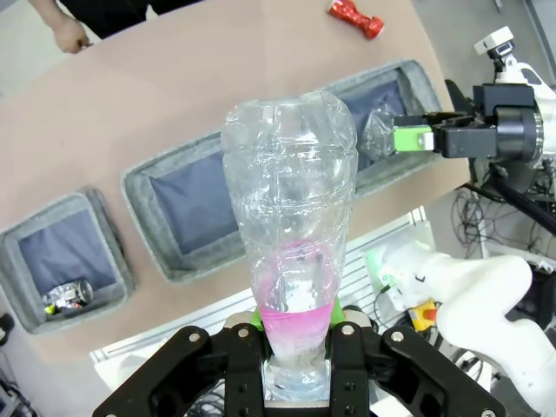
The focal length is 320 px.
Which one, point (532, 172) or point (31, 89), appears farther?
point (532, 172)

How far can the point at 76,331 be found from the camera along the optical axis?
559mm

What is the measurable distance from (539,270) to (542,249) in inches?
27.24

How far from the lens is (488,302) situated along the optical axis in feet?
1.581

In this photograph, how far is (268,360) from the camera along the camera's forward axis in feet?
0.390

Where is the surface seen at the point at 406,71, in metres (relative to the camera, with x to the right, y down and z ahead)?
(0.267, -0.303, 0.594)

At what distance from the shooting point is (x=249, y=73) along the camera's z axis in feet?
1.912

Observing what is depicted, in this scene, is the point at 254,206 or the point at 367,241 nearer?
the point at 254,206

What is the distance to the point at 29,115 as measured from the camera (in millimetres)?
484

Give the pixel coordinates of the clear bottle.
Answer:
[291, 234]

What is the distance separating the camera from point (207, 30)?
551mm

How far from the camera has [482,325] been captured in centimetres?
46.6

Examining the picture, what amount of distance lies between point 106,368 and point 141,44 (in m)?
0.819

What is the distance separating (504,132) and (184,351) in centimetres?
31.9

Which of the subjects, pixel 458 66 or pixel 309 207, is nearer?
pixel 309 207

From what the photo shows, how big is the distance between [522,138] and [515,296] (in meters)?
0.386

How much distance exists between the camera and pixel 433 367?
0.083 m

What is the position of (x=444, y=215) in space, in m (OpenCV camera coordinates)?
(1.022, 0.021, 1.801)
